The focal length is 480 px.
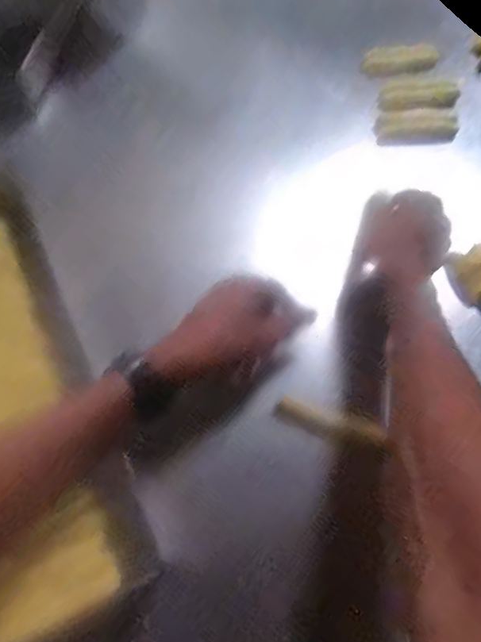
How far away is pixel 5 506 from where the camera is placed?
318 millimetres

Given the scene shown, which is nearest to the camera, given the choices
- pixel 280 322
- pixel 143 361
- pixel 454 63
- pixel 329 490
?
pixel 143 361

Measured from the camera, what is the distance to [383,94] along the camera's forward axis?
0.616 meters

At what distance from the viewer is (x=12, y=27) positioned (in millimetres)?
531

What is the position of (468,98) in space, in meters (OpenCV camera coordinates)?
(0.293, -0.285, 0.613)

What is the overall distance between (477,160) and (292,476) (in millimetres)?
445

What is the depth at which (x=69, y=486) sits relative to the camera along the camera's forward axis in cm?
34.3

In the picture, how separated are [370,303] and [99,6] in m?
0.510

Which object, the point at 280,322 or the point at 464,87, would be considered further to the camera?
the point at 464,87

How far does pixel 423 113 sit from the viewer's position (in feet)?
1.990

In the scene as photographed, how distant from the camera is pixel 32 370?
526mm

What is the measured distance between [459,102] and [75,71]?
491 millimetres

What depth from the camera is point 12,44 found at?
0.540 meters

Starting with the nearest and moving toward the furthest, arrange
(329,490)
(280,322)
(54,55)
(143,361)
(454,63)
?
1. (143,361)
2. (329,490)
3. (280,322)
4. (54,55)
5. (454,63)

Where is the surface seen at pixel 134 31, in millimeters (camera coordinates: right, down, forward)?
(-142, -387, 638)

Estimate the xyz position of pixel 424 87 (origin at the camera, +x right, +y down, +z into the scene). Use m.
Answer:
(0.239, -0.303, 0.622)

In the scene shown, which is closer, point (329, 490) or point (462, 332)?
point (329, 490)

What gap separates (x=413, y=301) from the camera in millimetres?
383

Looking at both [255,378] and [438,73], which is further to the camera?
[438,73]

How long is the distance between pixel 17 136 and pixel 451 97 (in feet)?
1.807

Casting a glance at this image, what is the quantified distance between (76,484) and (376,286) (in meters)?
0.290

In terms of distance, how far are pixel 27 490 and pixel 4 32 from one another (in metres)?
0.494

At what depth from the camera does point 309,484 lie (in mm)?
407
